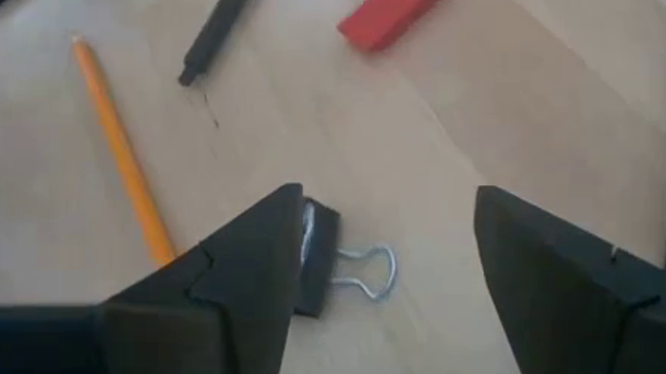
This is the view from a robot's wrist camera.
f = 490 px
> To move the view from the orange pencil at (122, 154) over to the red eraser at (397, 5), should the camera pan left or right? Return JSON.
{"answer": "right"}
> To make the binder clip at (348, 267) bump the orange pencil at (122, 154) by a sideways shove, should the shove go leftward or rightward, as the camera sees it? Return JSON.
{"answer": "leftward"}
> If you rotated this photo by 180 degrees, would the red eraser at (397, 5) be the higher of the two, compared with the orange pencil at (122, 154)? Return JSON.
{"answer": "no"}
